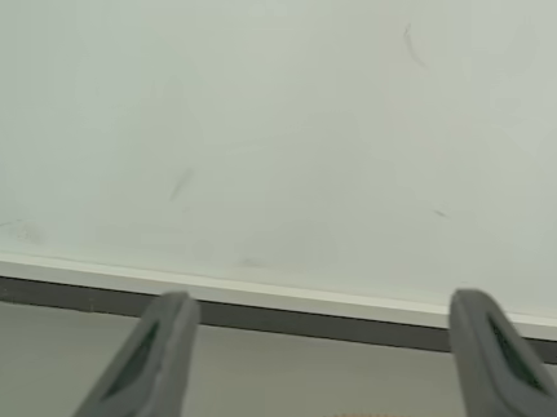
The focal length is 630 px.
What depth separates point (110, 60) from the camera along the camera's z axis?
2.040ft

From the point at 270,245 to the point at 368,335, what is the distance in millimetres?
176

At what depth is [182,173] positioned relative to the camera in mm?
681

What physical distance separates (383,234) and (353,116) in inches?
5.69

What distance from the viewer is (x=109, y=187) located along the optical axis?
69.5cm

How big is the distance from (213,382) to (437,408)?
25.9 centimetres

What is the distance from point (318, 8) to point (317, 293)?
32.7 cm

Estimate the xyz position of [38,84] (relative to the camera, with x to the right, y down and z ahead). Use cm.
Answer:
(-23.4, -12.1, 63.9)

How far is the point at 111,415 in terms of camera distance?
8.1cm

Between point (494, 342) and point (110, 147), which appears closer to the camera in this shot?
point (494, 342)

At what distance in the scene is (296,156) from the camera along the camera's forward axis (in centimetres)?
66.3

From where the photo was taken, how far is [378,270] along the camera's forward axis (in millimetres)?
732

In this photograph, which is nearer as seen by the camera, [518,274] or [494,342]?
[494,342]

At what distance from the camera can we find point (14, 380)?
2.239 ft

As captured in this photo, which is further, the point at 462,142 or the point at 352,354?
the point at 352,354

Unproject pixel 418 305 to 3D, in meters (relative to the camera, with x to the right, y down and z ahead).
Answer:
(0.170, 0.117, 0.751)

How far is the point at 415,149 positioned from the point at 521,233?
6.43 inches

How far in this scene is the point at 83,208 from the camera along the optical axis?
71.2 cm

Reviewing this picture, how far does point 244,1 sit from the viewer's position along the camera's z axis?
1.924ft

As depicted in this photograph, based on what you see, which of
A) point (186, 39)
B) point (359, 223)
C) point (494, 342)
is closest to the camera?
point (494, 342)

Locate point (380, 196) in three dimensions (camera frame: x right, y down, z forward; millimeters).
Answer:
(111, -12, 682)

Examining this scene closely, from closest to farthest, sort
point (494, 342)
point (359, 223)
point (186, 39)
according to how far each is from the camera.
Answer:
1. point (494, 342)
2. point (186, 39)
3. point (359, 223)

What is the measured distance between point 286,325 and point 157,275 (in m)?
0.17
